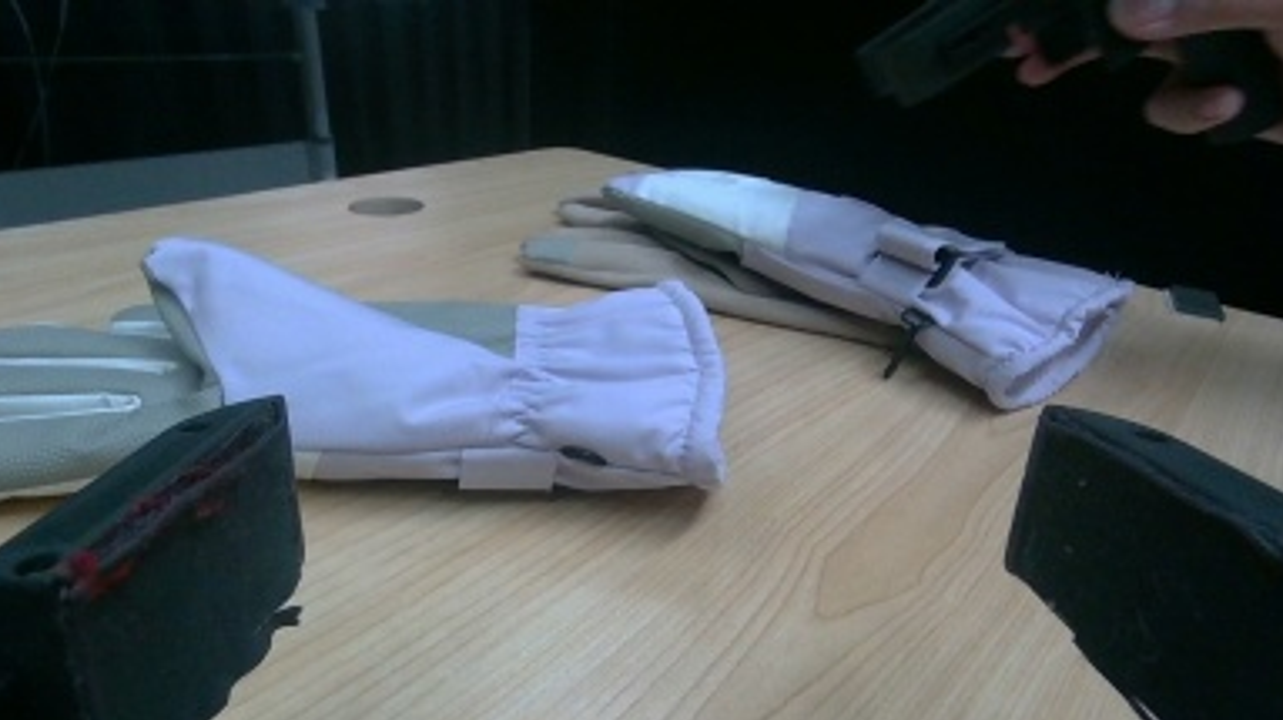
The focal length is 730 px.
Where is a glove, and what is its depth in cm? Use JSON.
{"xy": [1006, 313], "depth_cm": 27.7}
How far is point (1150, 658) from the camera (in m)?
0.068
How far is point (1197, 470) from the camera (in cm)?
6.8
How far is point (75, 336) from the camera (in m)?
0.246
